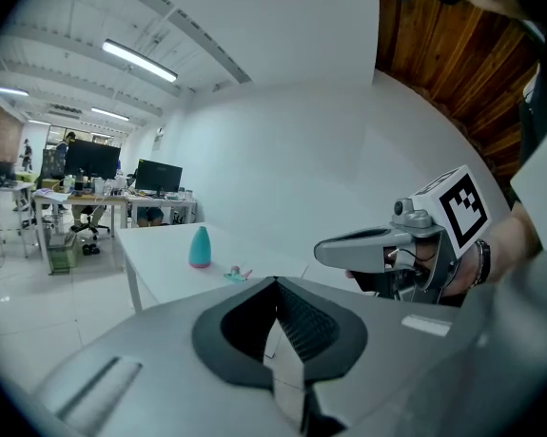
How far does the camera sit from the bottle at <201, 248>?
1.5ft
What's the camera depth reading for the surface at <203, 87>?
6.3ft
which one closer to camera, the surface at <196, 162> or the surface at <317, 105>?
the surface at <317, 105>
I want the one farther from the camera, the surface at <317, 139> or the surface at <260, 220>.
the surface at <260, 220>
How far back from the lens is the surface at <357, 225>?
4.0ft
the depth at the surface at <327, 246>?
0.4ft
